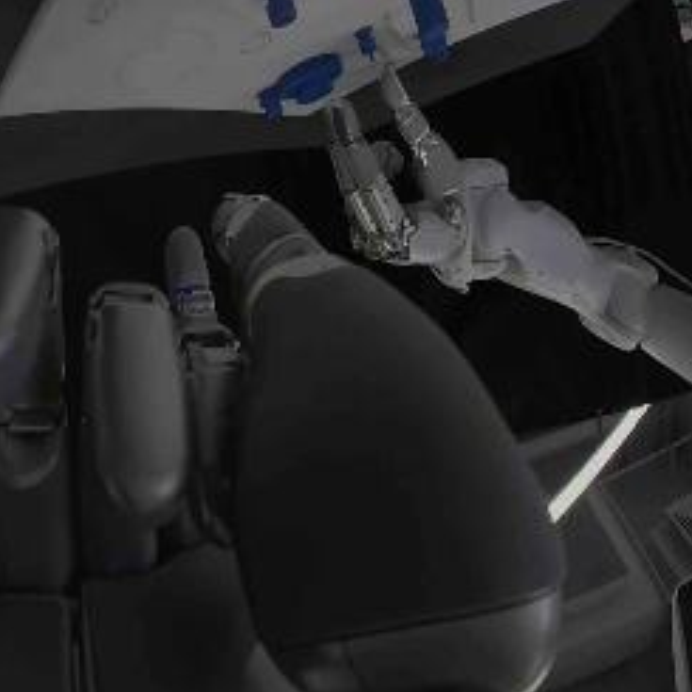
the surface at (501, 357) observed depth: 55.7 inches.
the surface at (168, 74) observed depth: 7.6 inches.
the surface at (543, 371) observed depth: 58.1 inches.
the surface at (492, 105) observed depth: 49.0 inches.
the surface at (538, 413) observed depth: 61.3 inches.
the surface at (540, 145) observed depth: 55.1 inches.
